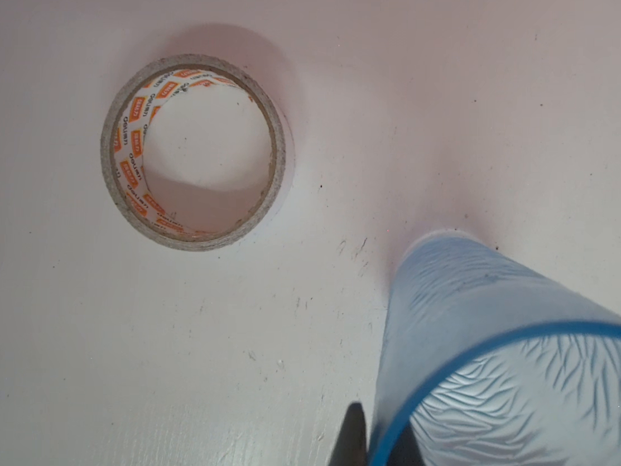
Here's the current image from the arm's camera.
What's the camera's distance to the spot at pixel (383, 168)?
A. 207 mm B. 420 mm C. 146 mm D. 295 mm
A

How far away does the spot at pixel (234, 173) sit from the point where this was shot?
A. 218 mm B. 52 mm C. 107 mm
A

Between the spot at pixel (44, 157) and the spot at pixel (383, 168), what's the distance?
A. 326 mm B. 106 mm C. 186 mm
C

what depth is the spot at pixel (44, 157) at
A. 124 mm B. 232 mm C. 435 mm
B

Given 100 mm, is the spot at pixel (306, 23) nearer the camera than that?
A. No B. Yes
A

Estimate how far from the lens the spot at pixel (138, 195) is.
A. 212 mm B. 341 mm C. 132 mm
A

